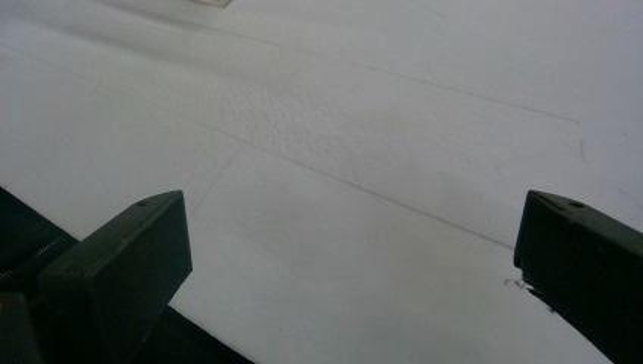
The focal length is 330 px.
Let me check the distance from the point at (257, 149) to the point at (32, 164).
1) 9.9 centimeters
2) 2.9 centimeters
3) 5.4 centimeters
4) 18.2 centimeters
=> 4
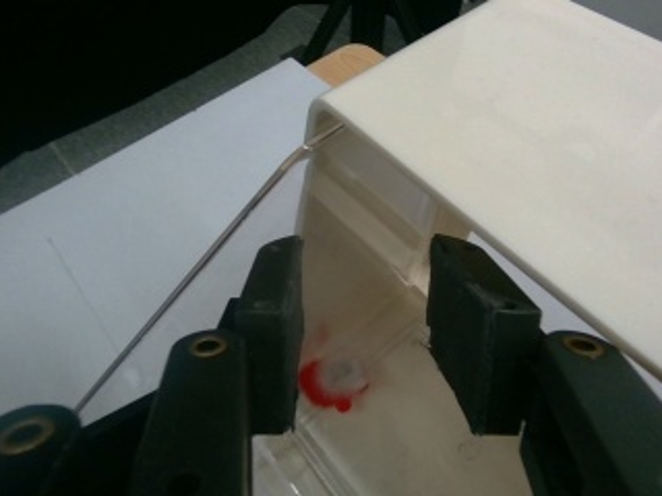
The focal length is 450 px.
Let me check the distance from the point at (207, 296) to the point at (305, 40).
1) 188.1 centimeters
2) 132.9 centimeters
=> 2
